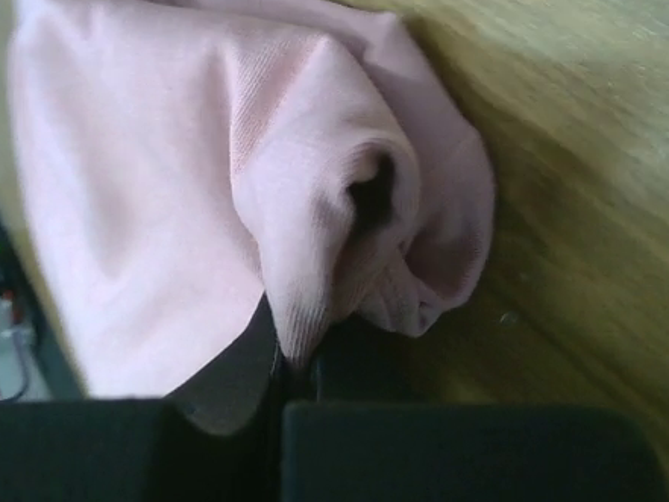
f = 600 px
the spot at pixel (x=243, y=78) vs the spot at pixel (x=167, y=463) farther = The spot at pixel (x=243, y=78).
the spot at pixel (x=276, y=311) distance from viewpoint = 107 mm.
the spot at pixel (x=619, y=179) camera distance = 99 mm.
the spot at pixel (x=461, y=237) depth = 123 mm.
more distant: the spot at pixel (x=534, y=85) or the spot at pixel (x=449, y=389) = The spot at pixel (x=449, y=389).
